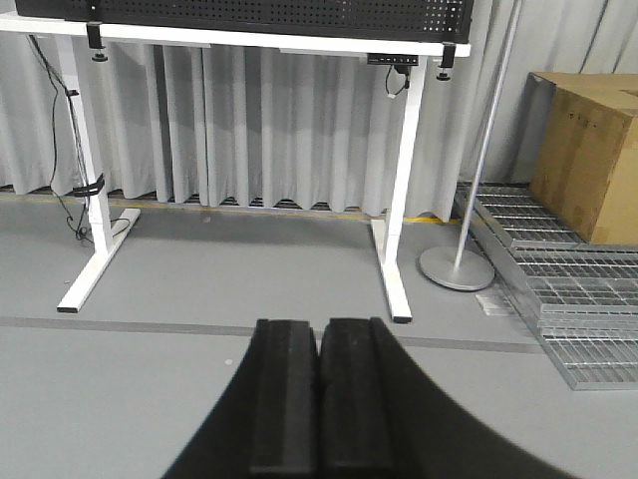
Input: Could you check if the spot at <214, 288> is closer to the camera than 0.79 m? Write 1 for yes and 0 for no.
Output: 0
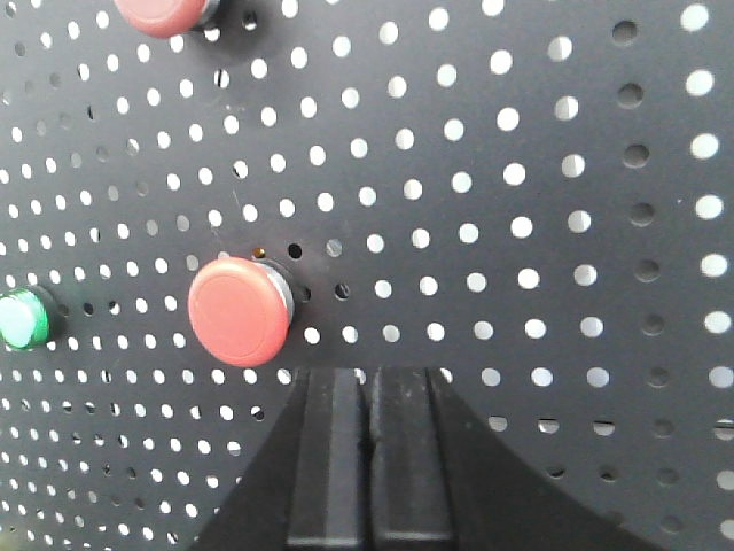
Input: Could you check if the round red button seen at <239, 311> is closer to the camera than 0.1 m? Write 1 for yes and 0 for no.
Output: 0
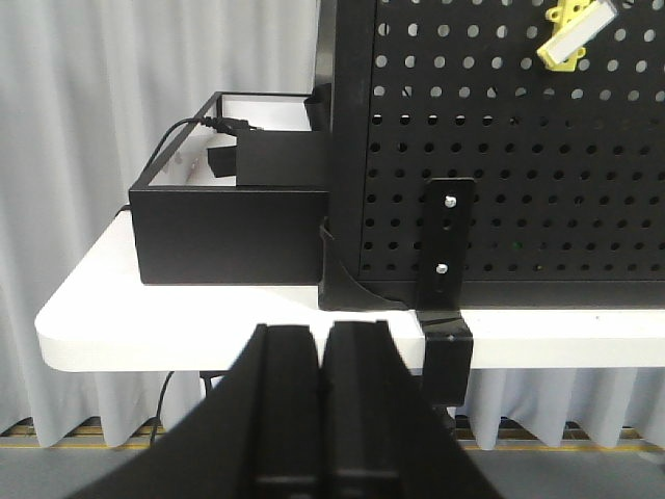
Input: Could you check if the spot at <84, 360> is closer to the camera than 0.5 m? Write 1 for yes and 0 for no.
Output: 1
